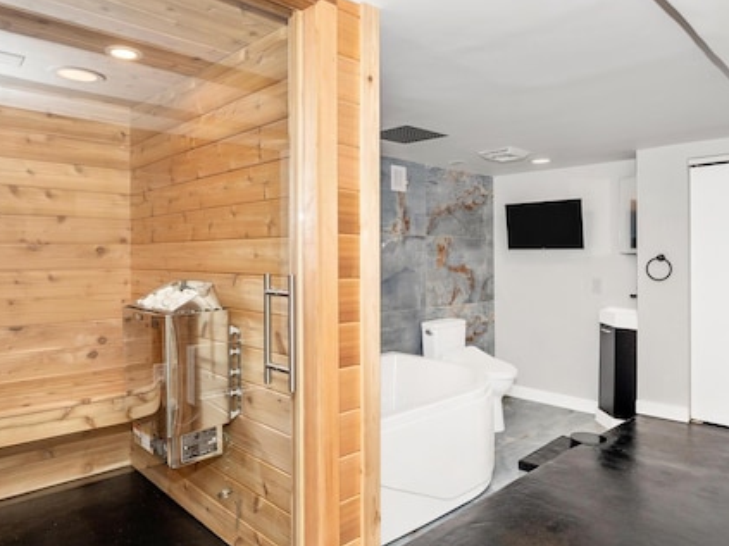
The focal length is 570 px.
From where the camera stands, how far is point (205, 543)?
2290mm

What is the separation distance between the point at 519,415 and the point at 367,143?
378 cm

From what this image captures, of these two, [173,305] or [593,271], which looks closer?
[173,305]

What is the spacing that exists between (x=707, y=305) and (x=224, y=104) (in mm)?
3734

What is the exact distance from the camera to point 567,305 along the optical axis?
537cm

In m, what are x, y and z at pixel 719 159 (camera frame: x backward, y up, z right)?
(-4.09, 0.82, 2.56)

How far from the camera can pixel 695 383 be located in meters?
4.22

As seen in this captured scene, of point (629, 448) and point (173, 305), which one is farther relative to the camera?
point (629, 448)

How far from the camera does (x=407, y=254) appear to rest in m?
4.92

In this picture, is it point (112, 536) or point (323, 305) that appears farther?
point (112, 536)

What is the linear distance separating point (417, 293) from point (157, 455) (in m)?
3.06

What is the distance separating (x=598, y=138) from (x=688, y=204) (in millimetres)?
871

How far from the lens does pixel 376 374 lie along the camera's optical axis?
2010 mm

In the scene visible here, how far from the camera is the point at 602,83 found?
2.86 m

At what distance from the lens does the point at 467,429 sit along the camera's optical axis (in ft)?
10.5

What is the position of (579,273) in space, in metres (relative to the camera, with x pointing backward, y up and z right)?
(-5.31, 0.00, 2.01)

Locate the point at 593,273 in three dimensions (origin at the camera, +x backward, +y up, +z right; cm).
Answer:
(-521, 0, 210)

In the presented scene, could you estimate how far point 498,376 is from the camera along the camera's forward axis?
14.1 ft

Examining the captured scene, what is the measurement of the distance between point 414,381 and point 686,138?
2.65m

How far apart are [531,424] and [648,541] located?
225 centimetres

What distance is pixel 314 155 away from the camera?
71.3 inches

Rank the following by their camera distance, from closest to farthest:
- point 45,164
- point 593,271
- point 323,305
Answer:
point 323,305 → point 45,164 → point 593,271

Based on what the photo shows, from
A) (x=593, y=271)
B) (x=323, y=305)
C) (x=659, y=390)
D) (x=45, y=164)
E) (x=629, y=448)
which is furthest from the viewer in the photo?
(x=593, y=271)
